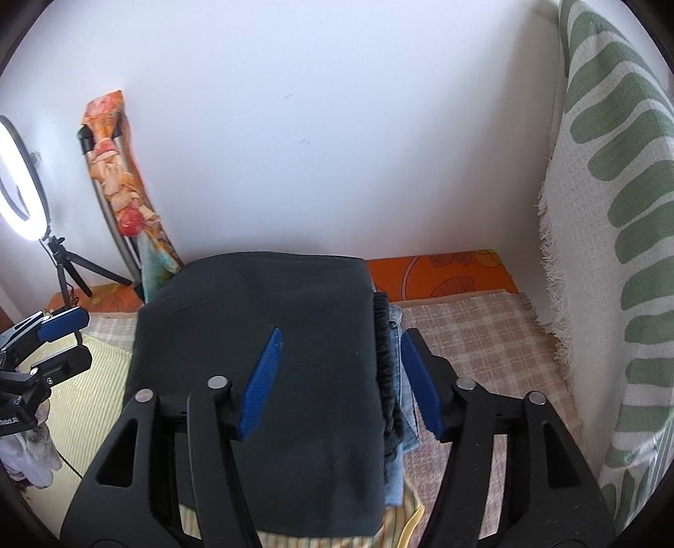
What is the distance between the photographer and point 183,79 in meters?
0.19

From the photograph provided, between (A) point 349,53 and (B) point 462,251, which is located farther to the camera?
(B) point 462,251

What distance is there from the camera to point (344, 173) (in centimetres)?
28.5

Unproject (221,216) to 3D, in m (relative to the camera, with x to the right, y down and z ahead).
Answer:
(-0.151, -0.065, 0.316)

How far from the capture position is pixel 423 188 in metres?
0.30

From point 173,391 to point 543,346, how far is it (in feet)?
1.27

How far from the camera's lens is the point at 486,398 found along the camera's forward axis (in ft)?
0.20

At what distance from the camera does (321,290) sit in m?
0.21

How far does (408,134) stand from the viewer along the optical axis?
0.25m

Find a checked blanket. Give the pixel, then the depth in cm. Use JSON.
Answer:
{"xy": [476, 337], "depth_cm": 25.9}

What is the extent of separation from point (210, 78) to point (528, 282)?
1.927 feet

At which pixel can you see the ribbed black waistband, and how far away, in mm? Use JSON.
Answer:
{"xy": [386, 371], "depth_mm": 150}

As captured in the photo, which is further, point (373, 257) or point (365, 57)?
point (373, 257)

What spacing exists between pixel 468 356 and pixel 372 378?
16.5cm

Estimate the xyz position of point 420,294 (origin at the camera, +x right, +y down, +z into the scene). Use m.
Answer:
(0.111, 0.038, 0.329)

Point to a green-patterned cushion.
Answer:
(610,252)

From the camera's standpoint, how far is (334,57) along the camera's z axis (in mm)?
193

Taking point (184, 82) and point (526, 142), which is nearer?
point (184, 82)

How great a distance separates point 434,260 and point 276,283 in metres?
0.24

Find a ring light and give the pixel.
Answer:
(16, 177)

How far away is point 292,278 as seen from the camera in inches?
9.40
